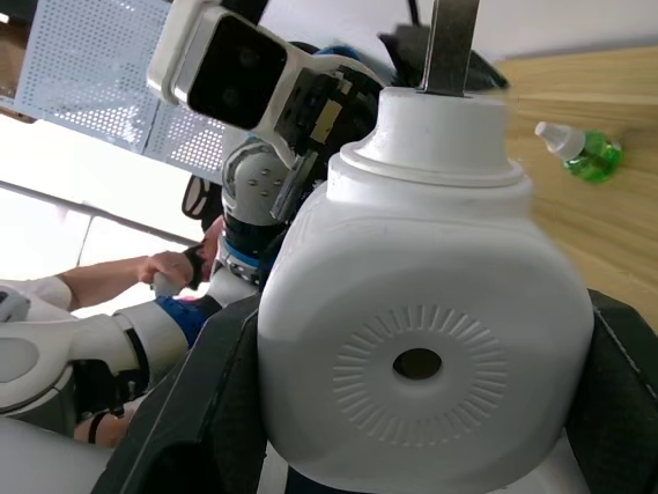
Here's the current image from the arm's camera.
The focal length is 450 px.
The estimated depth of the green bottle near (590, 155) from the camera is 397 millimetres.
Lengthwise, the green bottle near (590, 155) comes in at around 79 millimetres.
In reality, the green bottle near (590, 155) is 36 millimetres wide.
